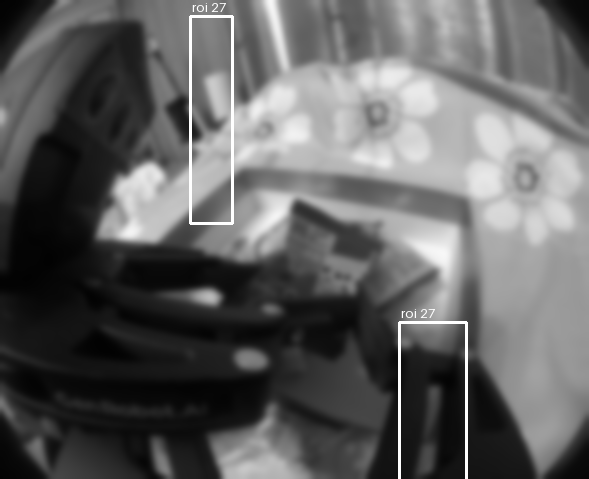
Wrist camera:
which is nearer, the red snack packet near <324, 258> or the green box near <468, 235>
The red snack packet
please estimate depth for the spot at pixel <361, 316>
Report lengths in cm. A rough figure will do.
Approx. 9 cm
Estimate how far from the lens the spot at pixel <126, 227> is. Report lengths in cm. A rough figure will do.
Approx. 36 cm
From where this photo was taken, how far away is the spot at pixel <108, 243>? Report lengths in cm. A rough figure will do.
Approx. 9 cm
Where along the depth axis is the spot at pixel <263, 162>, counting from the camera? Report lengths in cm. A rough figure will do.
Approx. 40 cm
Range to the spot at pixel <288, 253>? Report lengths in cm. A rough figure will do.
Approx. 12 cm
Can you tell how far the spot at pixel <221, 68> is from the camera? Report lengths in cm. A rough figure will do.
Approx. 93 cm
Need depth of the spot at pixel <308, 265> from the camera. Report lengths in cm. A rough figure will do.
Approx. 12 cm
